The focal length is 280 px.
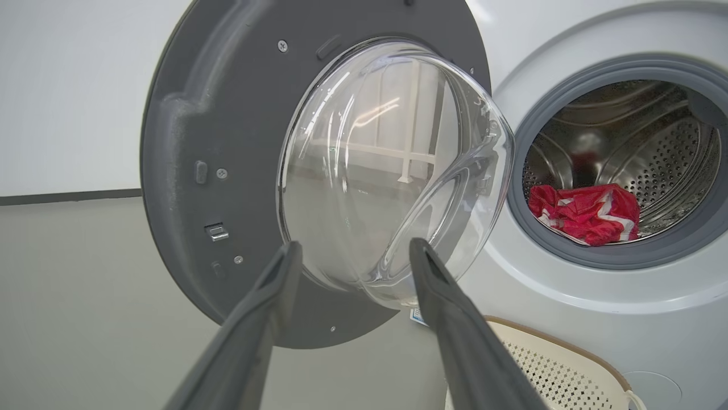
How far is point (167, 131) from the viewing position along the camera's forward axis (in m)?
0.157

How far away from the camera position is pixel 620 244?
0.474 metres

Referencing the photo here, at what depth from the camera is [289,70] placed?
0.634 feet

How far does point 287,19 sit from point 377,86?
8.8 centimetres

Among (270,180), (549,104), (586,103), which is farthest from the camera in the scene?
(586,103)

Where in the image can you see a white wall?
(69, 91)

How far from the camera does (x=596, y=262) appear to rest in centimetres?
45.0

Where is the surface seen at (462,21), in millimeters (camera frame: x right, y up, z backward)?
(109, 194, -297)

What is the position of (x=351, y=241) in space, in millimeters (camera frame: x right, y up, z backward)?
(-11, -39, -247)

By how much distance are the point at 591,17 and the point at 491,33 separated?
12.2 centimetres

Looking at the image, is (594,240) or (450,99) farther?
(594,240)

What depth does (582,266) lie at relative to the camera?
465 mm

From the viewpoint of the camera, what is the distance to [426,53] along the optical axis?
0.257 metres

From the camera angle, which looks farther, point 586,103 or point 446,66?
point 586,103

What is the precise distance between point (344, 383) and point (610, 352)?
0.496m

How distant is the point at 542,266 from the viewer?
0.496 meters

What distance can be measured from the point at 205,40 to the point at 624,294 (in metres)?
0.653

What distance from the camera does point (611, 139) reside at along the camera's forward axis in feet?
1.993
